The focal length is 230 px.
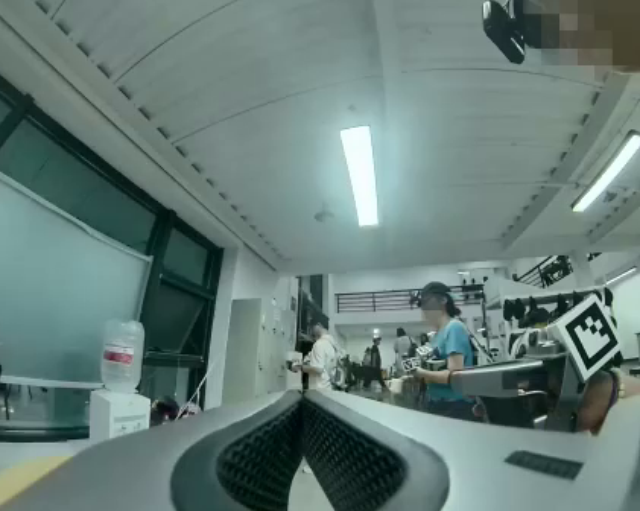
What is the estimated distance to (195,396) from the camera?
2.08m

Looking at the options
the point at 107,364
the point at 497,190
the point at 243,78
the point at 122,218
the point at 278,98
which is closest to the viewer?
the point at 107,364

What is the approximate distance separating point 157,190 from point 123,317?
1.21m

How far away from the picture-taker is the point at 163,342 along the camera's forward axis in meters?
2.02

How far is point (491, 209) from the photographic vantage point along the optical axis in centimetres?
252.7

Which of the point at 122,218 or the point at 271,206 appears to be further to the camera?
the point at 271,206

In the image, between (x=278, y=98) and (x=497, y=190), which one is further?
(x=497, y=190)

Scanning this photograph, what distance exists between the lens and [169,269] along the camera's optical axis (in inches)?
79.86

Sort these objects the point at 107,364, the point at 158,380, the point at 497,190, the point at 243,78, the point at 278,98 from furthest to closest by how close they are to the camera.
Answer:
the point at 497,190 → the point at 158,380 → the point at 278,98 → the point at 243,78 → the point at 107,364

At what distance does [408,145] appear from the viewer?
1.87 meters

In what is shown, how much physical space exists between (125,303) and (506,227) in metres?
4.56

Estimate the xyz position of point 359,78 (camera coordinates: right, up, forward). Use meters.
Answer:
(0.285, 1.195, 1.380)

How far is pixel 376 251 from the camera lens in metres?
3.65

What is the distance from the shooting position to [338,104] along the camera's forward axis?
1.56 meters

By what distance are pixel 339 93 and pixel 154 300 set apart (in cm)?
227.6

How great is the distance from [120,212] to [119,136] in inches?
28.38

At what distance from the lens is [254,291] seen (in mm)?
3135

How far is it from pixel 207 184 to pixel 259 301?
4.590 feet

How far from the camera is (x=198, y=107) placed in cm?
148.5

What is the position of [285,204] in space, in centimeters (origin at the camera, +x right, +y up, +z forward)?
(-39.5, 59.2, 262.2)

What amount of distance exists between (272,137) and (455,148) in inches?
61.70

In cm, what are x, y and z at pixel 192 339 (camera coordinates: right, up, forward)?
(-151.4, -98.9, 236.3)
